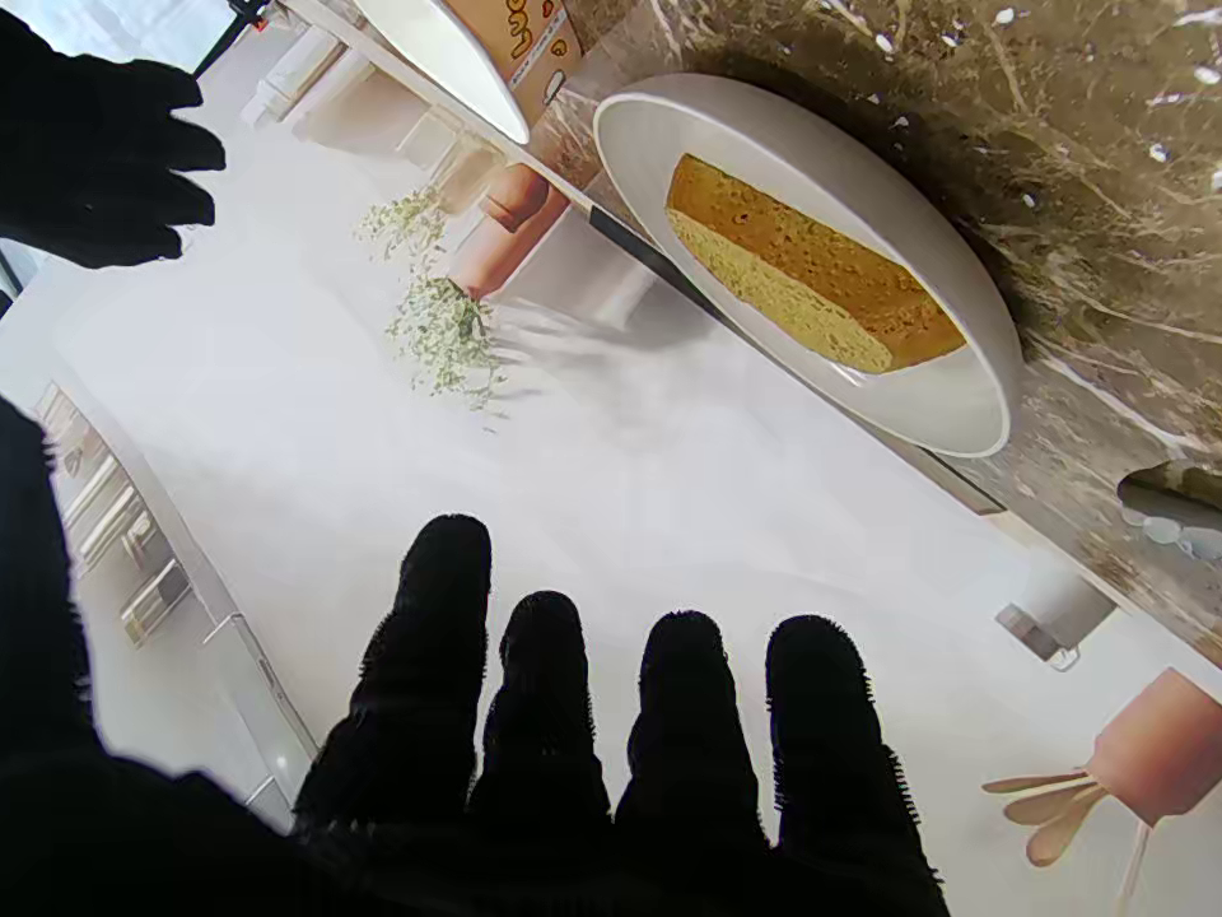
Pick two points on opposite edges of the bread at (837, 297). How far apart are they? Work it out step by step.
Real size ≈ 15.9 cm
Edge pixels: (667, 206), (942, 354)
Apparent size = √((942 - 667)² + (354 - 206)²) = 312 px
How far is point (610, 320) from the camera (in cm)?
76.1
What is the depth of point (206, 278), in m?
0.999
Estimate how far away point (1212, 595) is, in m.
0.356
